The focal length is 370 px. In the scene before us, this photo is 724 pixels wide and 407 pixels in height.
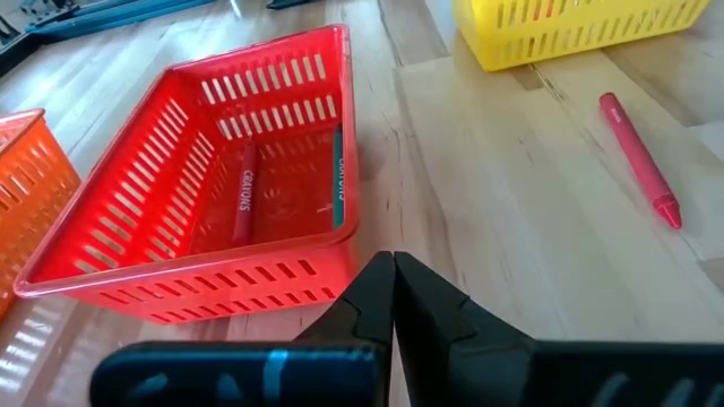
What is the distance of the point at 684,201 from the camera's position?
0.147 meters

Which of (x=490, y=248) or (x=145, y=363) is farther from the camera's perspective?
(x=490, y=248)

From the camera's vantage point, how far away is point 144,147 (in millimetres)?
180

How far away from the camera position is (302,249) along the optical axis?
4.03 inches

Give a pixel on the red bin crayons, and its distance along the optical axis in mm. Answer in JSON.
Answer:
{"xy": [244, 193], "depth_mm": 202}

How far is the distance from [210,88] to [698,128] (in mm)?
257

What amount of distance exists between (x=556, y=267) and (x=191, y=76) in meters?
0.216

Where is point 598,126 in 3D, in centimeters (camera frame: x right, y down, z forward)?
(12.0, -4.1, 18.6)

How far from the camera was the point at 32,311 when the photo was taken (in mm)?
183

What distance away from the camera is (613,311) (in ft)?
0.411

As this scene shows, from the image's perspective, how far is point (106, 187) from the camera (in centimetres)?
15.4

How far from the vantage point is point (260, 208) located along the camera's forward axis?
0.196 m

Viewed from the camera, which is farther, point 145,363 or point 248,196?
point 248,196

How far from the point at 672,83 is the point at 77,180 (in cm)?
35.9

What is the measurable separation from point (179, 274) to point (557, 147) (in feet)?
0.578

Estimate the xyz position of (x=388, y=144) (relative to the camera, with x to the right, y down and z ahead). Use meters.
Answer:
(0.014, -0.036, 0.213)

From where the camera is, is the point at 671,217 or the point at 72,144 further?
the point at 72,144

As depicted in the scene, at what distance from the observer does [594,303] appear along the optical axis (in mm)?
128
